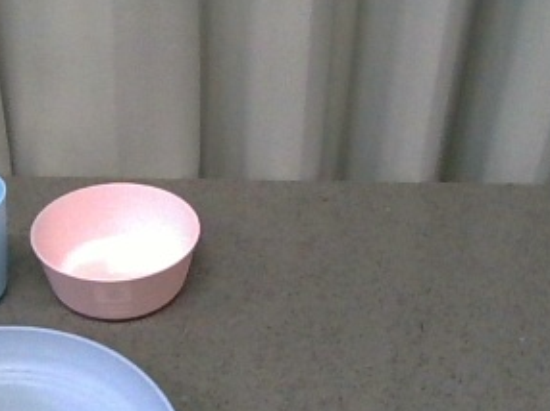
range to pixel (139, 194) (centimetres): 58.6
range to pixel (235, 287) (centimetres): 56.0
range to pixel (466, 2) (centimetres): 63.8
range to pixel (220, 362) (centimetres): 49.3
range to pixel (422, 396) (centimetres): 48.0
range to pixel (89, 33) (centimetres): 60.5
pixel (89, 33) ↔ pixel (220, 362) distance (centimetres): 28.9
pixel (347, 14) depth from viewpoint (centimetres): 65.9
